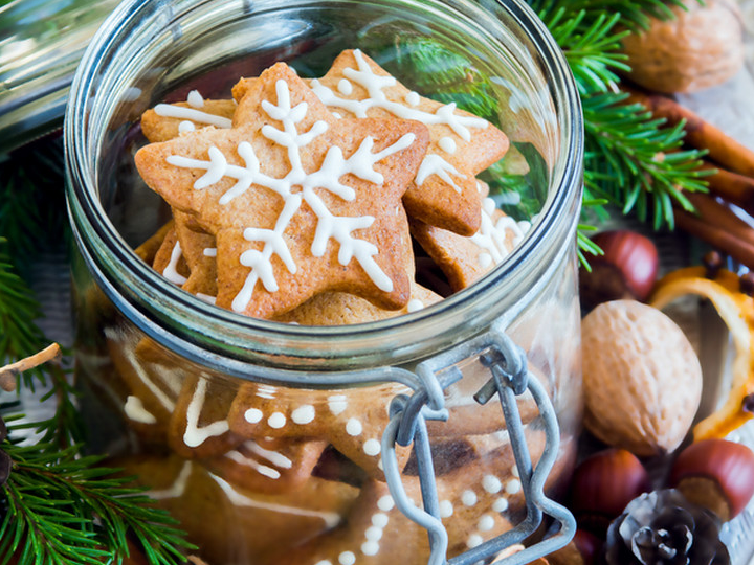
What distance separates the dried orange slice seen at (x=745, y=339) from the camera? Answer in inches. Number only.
16.0

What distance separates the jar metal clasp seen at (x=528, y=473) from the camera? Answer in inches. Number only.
12.7

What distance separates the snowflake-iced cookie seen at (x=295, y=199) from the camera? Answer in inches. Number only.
12.7

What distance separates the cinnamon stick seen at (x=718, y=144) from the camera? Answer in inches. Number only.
17.0

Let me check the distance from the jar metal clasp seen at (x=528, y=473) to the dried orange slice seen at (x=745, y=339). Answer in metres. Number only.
0.103

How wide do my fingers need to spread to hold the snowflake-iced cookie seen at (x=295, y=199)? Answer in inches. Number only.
2.3

